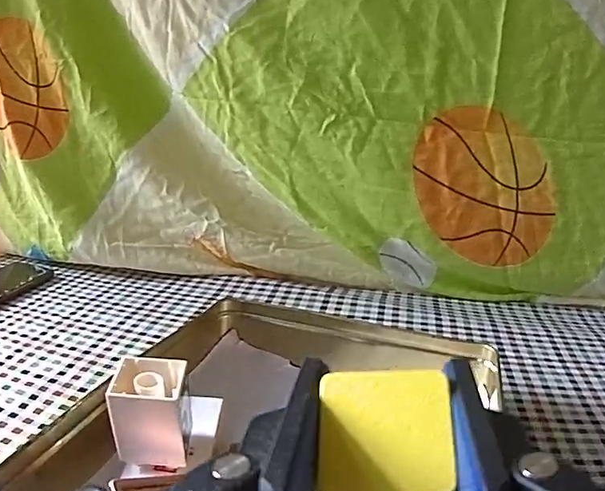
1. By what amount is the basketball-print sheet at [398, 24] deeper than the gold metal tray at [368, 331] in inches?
The depth of the basketball-print sheet at [398, 24] minus the depth of the gold metal tray at [368, 331] comes out to 3.6 inches.
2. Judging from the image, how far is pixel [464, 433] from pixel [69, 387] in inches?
Measured in 3D, the distance from pixel [464, 433] to pixel [69, 387] is 11.9 inches.
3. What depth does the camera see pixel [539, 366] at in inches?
The camera sees pixel [539, 366] at a depth of 14.4 inches.
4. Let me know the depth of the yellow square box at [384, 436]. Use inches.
The z-distance from the camera to the yellow square box at [384, 436] is 3.8 inches.
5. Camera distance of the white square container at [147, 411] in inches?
From where the picture was taken, the white square container at [147, 411] is about 7.3 inches away.
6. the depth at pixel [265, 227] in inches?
The image puts pixel [265, 227] at a depth of 20.1 inches.
